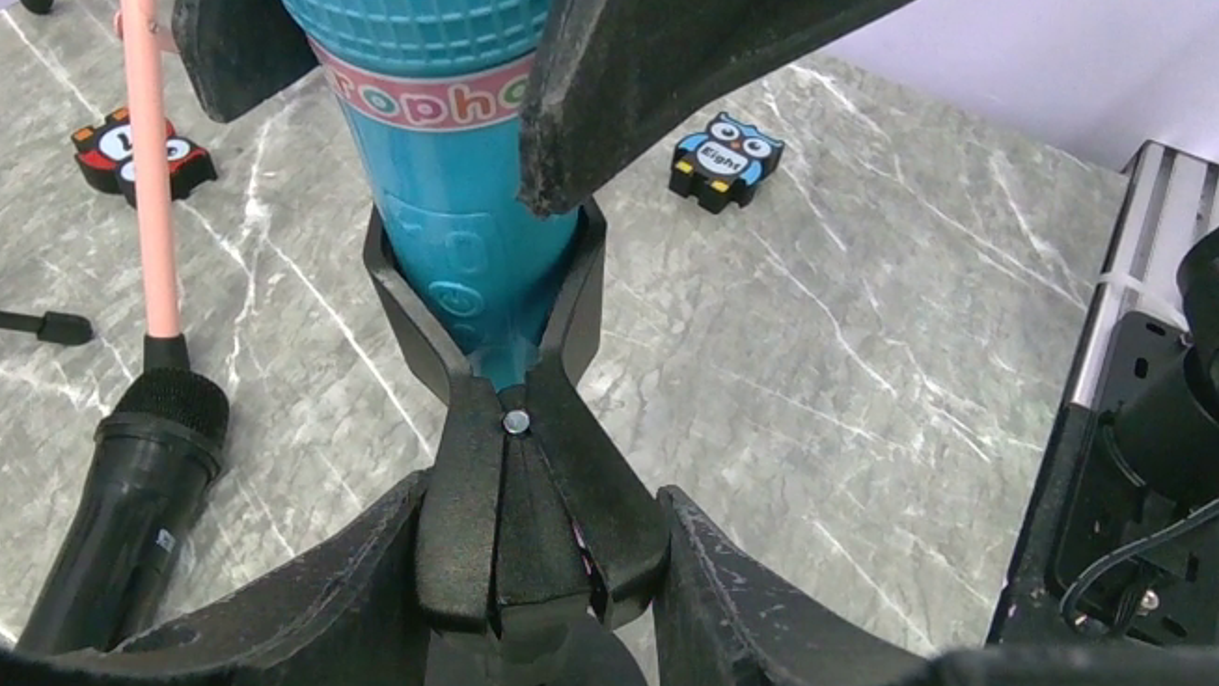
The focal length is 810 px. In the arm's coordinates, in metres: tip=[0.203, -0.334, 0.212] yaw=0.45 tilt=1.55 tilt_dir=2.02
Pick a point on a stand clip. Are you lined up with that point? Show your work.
Stand clip: pixel (513, 509)
Where the gripper would land, going straight down: (550, 496)
Gap right in the image ≈ -0.006 m
Gap up in the image ≈ -0.014 m
Image right, in the arm's axes = (cos(yaw), sin(yaw)) = (cos(0.45), sin(0.45)) = (0.900, 0.435)
Image up, in the arm's axes = (-sin(yaw), cos(yaw)) = (-0.435, 0.900)
Move = gap right × image right + gap up × image up = -0.006 × (0.900, 0.435) + (-0.014) × (-0.435, 0.900) = (0.001, -0.015) m
Goal = tip + move = (0.203, -0.334) + (0.001, -0.015) = (0.204, -0.349) m
Distance to move = √(0.001² + (-0.015)²) = 0.015 m
Lined up (within 0.02 m)? 0.015 < 0.02, so yes
